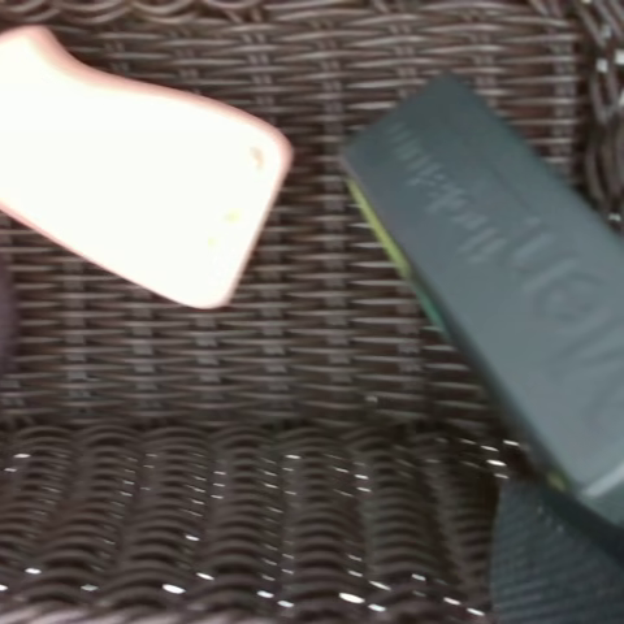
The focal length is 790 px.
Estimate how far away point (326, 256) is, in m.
0.237
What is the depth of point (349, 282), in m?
0.237
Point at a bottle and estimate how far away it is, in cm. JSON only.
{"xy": [154, 181], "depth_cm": 20.4}
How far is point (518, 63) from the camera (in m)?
0.223
